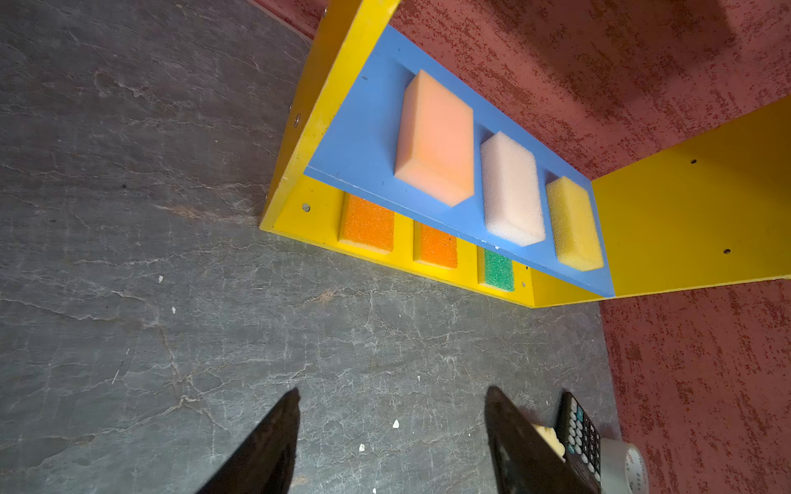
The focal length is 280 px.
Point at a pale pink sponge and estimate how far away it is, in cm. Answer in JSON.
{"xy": [435, 157], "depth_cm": 23.9}
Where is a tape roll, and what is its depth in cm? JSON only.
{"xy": [624, 472], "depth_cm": 49.6}
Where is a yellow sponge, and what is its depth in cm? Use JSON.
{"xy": [578, 248], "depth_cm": 35.1}
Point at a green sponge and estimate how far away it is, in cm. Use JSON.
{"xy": [495, 268], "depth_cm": 47.2}
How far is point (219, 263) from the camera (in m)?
0.283
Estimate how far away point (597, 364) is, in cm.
63.4
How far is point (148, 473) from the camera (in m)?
0.218
